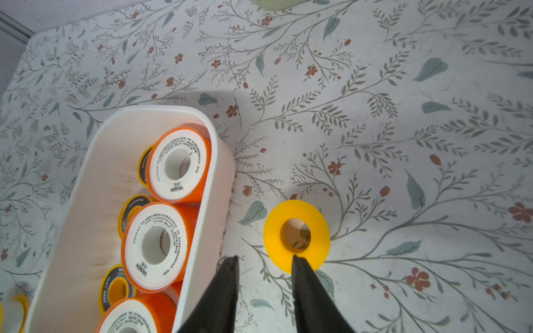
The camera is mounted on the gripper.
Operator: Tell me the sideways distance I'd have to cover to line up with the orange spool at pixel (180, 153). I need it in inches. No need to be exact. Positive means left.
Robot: 3
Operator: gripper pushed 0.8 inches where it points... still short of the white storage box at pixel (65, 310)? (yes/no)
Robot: Yes
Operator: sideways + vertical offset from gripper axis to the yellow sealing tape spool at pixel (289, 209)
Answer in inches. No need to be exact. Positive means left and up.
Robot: (-1, -1)
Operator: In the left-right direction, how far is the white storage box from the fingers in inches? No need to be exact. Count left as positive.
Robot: 8
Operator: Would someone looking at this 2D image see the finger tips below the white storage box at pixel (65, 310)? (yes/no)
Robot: No
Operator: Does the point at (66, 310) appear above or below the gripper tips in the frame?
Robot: Below
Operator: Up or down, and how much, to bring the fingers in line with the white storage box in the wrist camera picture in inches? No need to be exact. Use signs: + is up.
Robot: -5
